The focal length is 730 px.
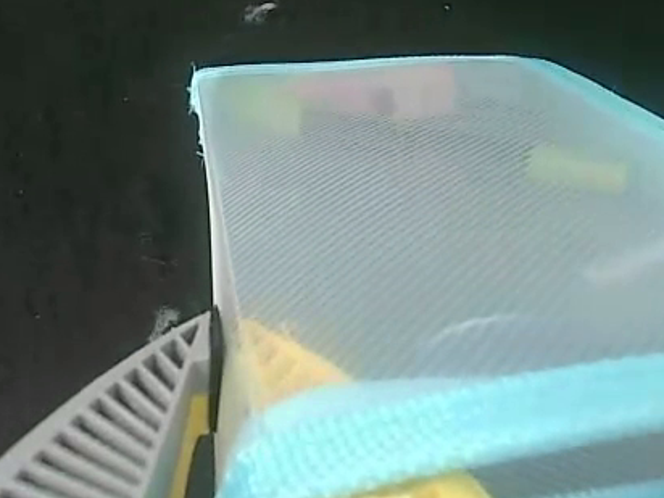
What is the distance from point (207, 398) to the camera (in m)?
0.121

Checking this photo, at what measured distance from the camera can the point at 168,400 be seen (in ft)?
0.368

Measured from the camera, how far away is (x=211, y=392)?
0.403 feet

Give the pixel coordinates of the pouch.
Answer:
[442,224]

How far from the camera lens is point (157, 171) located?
27.7cm

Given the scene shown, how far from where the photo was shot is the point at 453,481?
0.089 meters

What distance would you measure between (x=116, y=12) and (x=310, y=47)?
0.243 feet

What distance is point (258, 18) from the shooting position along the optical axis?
276 millimetres

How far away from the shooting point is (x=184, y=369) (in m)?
0.120

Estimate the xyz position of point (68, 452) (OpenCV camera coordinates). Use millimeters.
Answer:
(-36, 27, 99)

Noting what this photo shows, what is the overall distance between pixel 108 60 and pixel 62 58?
1.7cm

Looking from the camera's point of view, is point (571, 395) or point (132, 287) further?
point (132, 287)

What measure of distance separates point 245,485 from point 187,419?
27 millimetres

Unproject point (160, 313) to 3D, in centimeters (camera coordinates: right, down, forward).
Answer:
(-6.7, 2.5, 28.3)

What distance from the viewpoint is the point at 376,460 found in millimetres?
89

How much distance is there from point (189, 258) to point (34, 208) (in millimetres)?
62

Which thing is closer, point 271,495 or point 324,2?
point 271,495
